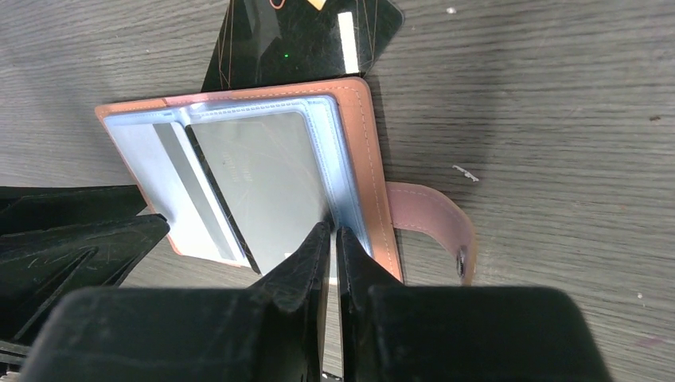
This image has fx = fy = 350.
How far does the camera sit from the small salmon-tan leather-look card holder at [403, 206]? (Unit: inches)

5.3 inches, roughly.

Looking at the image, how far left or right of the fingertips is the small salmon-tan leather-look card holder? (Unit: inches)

Approximately 1.1 inches to the right.

